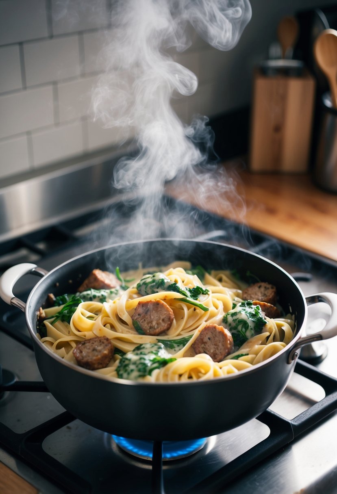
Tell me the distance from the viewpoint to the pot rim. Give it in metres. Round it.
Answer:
0.9 m
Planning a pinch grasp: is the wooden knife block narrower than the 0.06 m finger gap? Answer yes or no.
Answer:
no
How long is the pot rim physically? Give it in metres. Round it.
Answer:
0.3 m
